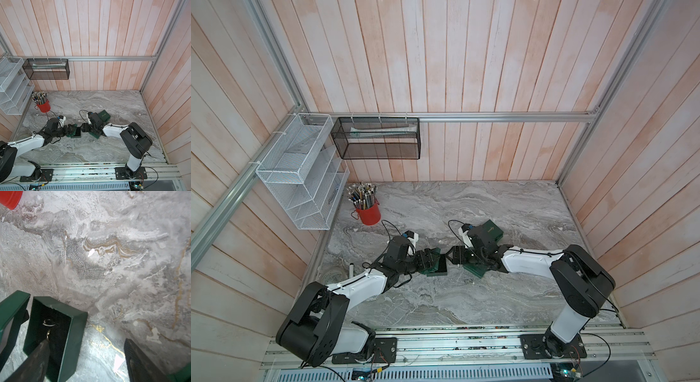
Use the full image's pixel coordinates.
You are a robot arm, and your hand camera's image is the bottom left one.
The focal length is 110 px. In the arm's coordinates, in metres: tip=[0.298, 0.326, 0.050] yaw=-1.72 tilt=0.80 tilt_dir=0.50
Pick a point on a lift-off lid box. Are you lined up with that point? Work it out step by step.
Lift-off lid box: at (73, 331)
Going straight down, the gripper lands at: (106, 334)
Offset right in the picture ~ -0.030 m
Offset up in the picture ~ 0.005 m
Picture right, in the arm's axes = (cos(yaw), sin(yaw)) = (cos(-1.72), sin(-1.72)) = (-0.149, -0.989)
Picture up, in the arm's axes = (-sin(yaw), cos(yaw)) = (0.989, -0.149)
Move = offset right * picture right + offset up * picture up = -0.030 * (-0.149, -0.989) + 0.005 * (0.989, -0.149) = (0.009, 0.029) m
Goal = tip + move = (0.298, 0.326) + (0.009, 0.029) = (0.307, 0.355) m
Distance to move = sqrt(0.009**2 + 0.029**2) = 0.030 m
Lined up (within 0.02 m)? 0.030 >= 0.02, so no
